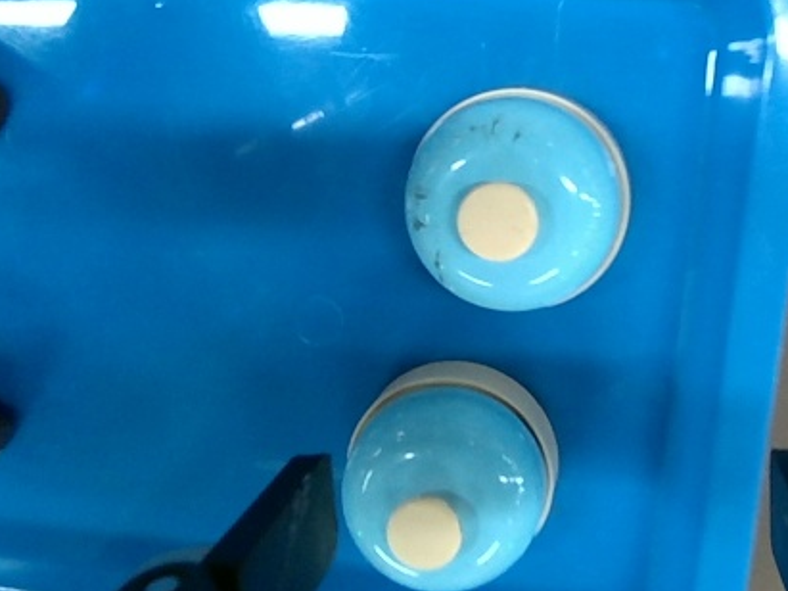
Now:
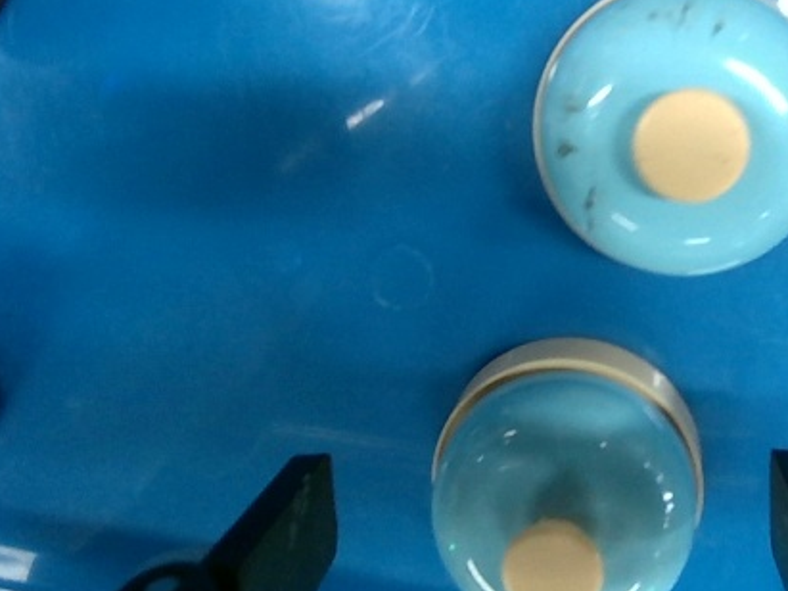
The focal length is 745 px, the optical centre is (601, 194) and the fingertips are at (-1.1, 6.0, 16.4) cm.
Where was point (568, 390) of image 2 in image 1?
[440, 400]
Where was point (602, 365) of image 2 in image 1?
[467, 379]
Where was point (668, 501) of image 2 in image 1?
[515, 479]
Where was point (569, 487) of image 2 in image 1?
[437, 472]
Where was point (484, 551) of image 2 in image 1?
[376, 523]
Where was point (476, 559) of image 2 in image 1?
[370, 529]
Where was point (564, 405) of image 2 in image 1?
[436, 412]
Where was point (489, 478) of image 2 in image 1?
[381, 468]
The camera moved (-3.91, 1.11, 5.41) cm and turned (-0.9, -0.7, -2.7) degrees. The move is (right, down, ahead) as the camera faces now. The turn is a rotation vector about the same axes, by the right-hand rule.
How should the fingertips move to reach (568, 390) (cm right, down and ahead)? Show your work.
In image 1: (440, 400)
Lens distortion: small
Without the rotation = (440, 400) rotated by (0.9, 0.7, 2.7) degrees = (441, 379)
Disparity in x = 441 - 568 = -127 px
Pixels from centre = 441 - 601 = -160 px
Depth = (focal length * move right - pixels from centre * move ahead) / disparity = (745 * (-3.91) - (-160) * 5.41) / (-127) = (-2912.95 - (-865.6)) / (-127) = -2047.35 / (-127) = 16.1 cm
Right of the camera = (x - centre x) * depth / focal length = (568 - 601) * 16.1 / 745 = -0.7 cm
Down from the camera = (y - centre y) * depth / focal length = (390 - 194) * 16.1 / 745 = 4.2 cm
From the fingertips = (right, down, depth) - fingertips = (-0.7, 4.2, 16.1) - (-1.1, 6.0, 16.4) = (0.4, -1.8, -0.3) cm
Between the fingers? maybe
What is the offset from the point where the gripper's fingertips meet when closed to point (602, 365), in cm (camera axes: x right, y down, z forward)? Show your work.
In image 1: (467, 379)
Lens distortion: small
Without the rotation = (467, 379) rotated by (0.9, 0.7, 2.7) degrees = (469, 360)
Disparity in x = 469 - 602 = -133 px
Pixels from centre = 469 - 601 = -132 px
Depth = (focal length * move right - pixels from centre * move ahead) / disparity = (745 * (-3.91) - (-132) * 5.41) / (-133) = (-2912.95 - (-714.12)) / (-133) = -2198.83 / (-133) = 16.5 cm
Right of the camera = (x - centre x) * depth / focal length = (602 - 601) * 16.5 / 745 = 0.0 cm
Down from the camera = (y - centre y) * depth / focal length = (365 - 194) * 16.5 / 745 = 3.8 cm
From the fingertips = (right, down, depth) - fingertips = (0.0, 3.8, 16.5) - (-1.1, 6.0, 16.4) = (1.1, -2.2, 0.1) cm
Between the fingers? no
